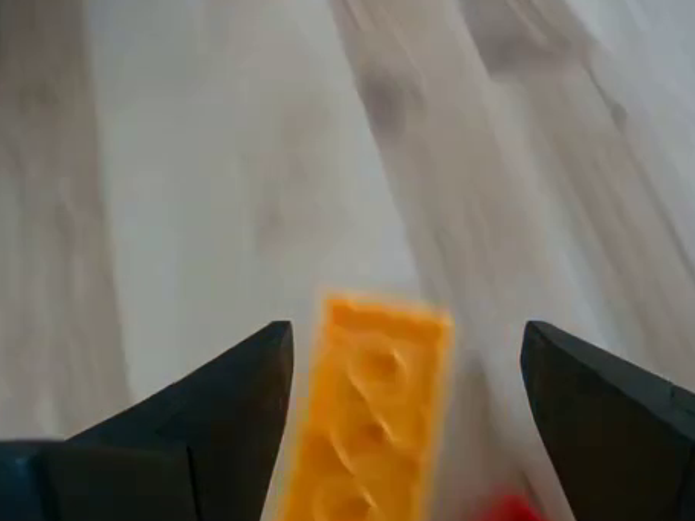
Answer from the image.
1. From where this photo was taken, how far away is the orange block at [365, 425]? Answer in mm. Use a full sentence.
Measured from the camera, the orange block at [365, 425] is 103 mm away.
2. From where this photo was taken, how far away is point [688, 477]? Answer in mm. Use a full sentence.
Measured from the camera, point [688, 477] is 58 mm away.
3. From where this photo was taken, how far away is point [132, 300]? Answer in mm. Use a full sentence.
Measured from the camera, point [132, 300] is 141 mm away.
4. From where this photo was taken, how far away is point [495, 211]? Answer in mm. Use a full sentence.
Measured from the camera, point [495, 211] is 140 mm away.
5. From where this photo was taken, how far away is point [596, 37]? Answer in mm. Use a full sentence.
Measured from the camera, point [596, 37] is 154 mm away.
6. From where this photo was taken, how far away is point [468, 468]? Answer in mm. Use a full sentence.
Measured from the camera, point [468, 468] is 121 mm away.
